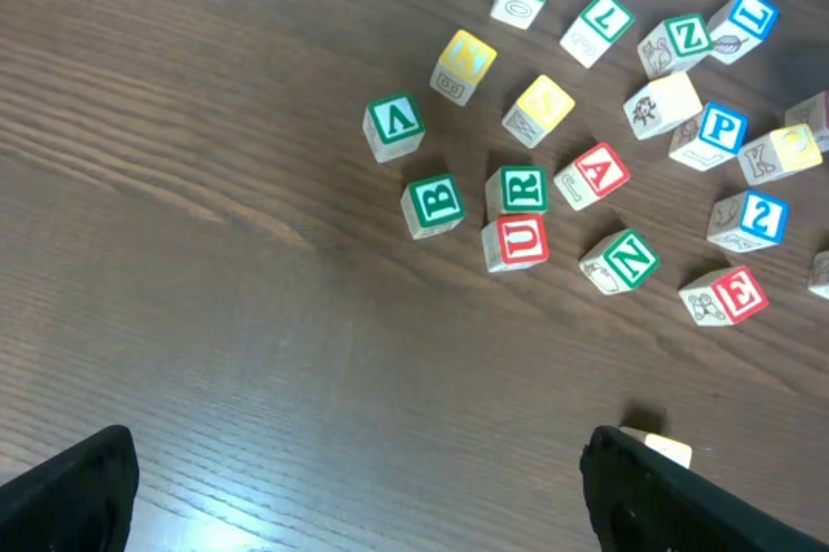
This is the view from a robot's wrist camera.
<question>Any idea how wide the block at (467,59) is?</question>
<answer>3.0 cm</answer>
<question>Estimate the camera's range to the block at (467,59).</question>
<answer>32.8 cm</answer>
